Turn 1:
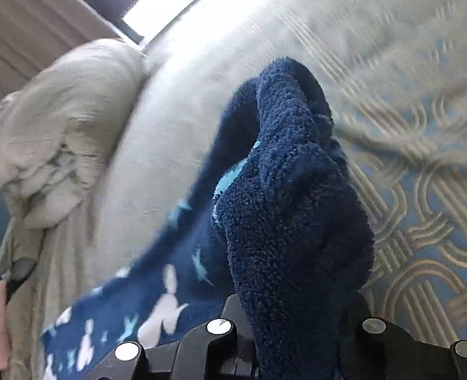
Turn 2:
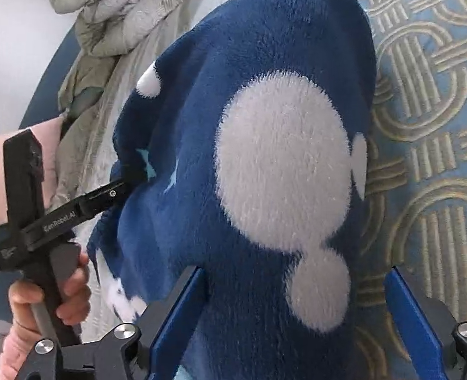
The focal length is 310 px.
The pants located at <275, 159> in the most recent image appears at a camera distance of 4.4 inches.
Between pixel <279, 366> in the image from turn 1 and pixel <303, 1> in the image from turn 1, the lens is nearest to pixel <279, 366> in the image from turn 1.
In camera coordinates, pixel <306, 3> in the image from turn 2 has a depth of 5.0 inches.
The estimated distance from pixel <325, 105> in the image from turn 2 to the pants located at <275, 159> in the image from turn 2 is 1.2 inches.
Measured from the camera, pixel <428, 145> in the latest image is 5.0 inches away.
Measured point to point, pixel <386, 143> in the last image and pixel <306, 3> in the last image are 3.4 inches apart.
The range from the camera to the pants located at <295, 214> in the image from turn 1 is 3.1 inches.
